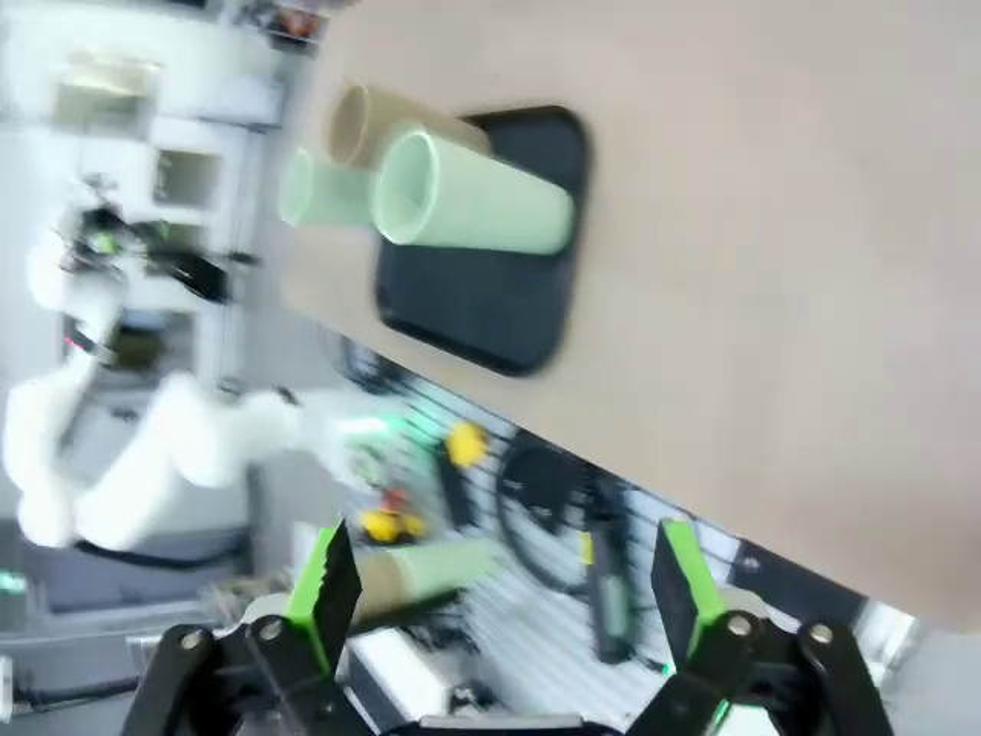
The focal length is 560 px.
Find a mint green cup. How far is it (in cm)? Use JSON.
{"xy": [440, 192], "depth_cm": 37.6}
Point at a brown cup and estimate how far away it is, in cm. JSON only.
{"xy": [370, 114], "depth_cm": 45.2}
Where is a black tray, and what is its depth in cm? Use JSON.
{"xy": [492, 307], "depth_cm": 57.2}
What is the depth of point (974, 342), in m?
0.246
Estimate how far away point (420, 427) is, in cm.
95.0
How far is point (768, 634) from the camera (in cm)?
9.0
